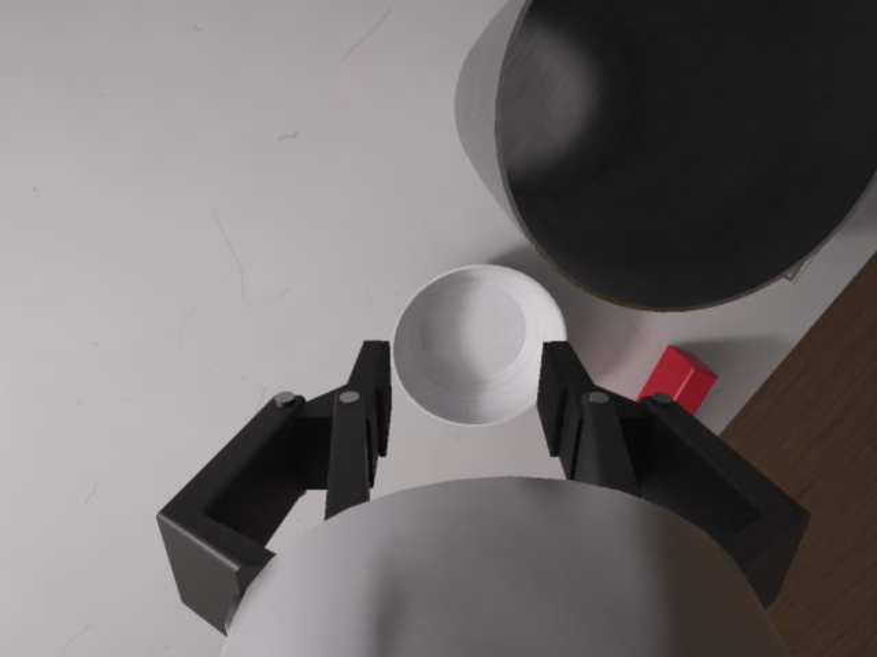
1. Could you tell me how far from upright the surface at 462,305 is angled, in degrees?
90
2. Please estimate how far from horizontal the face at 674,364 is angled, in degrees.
90
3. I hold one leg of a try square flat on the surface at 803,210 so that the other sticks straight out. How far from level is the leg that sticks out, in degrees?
0
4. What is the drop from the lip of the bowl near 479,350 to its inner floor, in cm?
2.2
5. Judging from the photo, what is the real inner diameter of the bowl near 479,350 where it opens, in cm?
8.2
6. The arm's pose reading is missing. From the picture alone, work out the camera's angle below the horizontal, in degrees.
68
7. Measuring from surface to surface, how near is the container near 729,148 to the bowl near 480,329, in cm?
2.8
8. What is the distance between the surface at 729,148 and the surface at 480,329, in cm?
14.2
